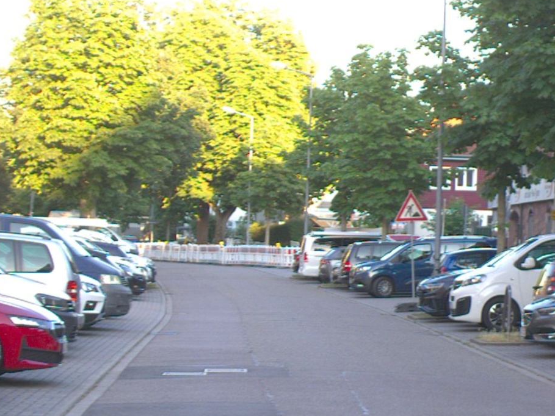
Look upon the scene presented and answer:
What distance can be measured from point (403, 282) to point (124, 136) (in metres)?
10.3

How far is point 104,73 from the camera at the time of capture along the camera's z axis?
68.7 meters

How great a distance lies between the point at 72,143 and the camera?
68475 mm

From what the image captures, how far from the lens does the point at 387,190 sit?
73.2m

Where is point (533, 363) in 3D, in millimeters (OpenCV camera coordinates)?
(3705, 2241, 30141)

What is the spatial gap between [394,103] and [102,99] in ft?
39.6

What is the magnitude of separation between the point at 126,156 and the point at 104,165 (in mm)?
1232

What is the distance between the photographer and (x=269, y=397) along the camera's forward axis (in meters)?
21.8

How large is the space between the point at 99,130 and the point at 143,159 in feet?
5.75

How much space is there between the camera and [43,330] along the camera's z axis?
2211cm

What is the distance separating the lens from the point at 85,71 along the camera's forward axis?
6684cm

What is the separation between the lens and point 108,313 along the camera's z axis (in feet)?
112

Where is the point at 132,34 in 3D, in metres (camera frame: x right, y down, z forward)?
(-4.66, -5.53, 67.28)

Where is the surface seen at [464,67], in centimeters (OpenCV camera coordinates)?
(417, -312, 4661)

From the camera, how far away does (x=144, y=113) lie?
68308 mm

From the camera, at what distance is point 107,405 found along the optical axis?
20771mm
